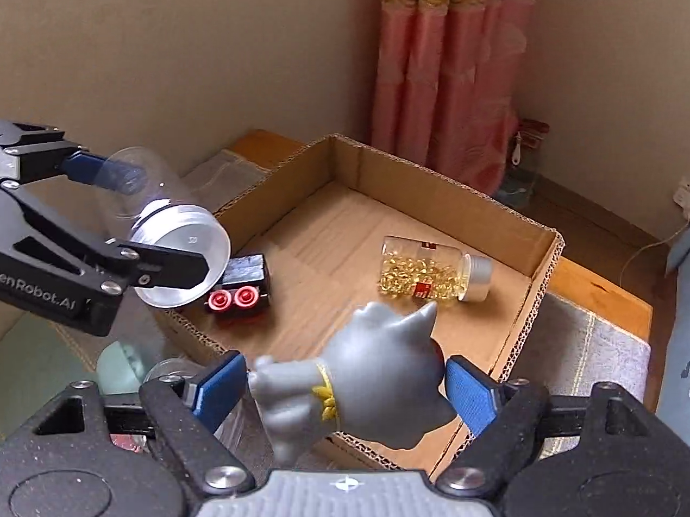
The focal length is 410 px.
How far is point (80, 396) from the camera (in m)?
0.073
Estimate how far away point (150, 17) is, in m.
0.324
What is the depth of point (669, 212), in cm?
105.8
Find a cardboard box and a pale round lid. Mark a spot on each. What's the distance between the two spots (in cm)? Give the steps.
Cardboard box: pixel (319, 219), depth ≈ 40.7 cm
Pale round lid: pixel (476, 265), depth ≈ 32.0 cm
Gap in the image plane ≈ 14.1 cm
Depth gap = 40.7 − 32.0 = 8.7 cm
Distance = √(gap in the image plane² + depth gap²) = √(14.1² + 8.7²) = 16.6 cm
